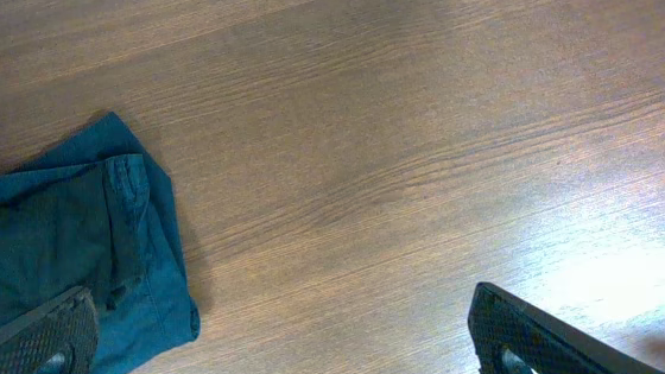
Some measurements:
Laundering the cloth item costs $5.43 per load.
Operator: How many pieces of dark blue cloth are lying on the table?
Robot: One
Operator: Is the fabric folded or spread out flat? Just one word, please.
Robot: Folded
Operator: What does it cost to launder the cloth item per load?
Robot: $5.43
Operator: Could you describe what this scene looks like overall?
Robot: A brown wood-grain surface fills most of the view, with a bundle of dark blue-teal fabric at the left edge. Black gripper fingers poke in from the lower corners, and a bright patch of light reflects off the surface on the right.
Operator: Is the navy garment located at (x=37, y=253) at a distance of less than 30 centimetres from the tips of the gripper fingers?
Robot: no
